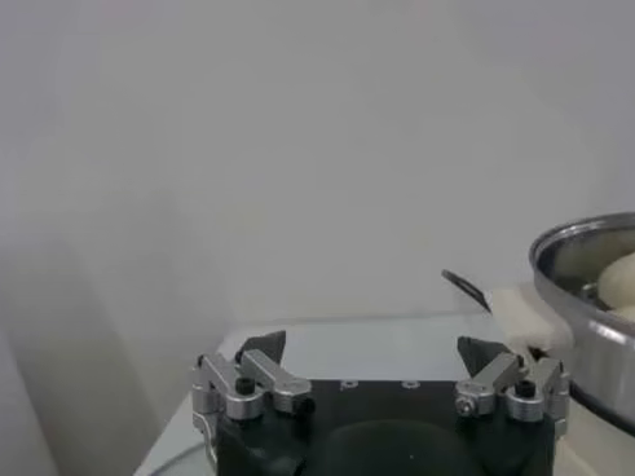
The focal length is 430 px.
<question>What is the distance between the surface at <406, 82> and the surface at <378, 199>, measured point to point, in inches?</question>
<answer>Taking depth into account, the surface at <406, 82> and the surface at <378, 199> are 7.1 in apart.</answer>
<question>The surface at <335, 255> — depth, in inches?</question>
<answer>The camera sees the surface at <335, 255> at a depth of 28.0 in.</answer>
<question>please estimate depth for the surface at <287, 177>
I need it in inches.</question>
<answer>From the lens, the surface at <287, 177> is about 26.9 in away.</answer>
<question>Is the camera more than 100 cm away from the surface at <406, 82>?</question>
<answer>No.</answer>
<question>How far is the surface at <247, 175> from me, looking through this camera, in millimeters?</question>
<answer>The depth of the surface at <247, 175> is 693 mm.</answer>
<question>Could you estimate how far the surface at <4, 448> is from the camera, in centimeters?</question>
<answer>The depth of the surface at <4, 448> is 69.7 cm.</answer>
